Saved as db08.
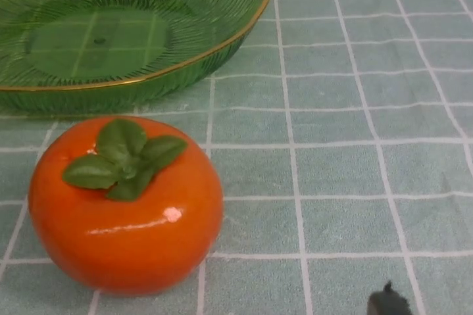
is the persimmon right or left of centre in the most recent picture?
Left.

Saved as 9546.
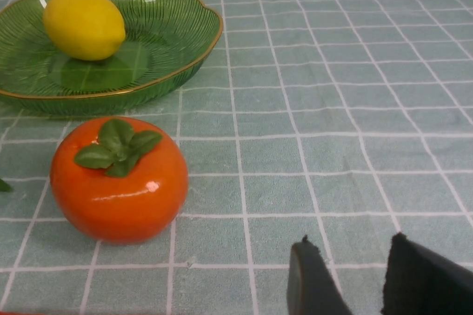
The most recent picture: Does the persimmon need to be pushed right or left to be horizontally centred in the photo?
Right.

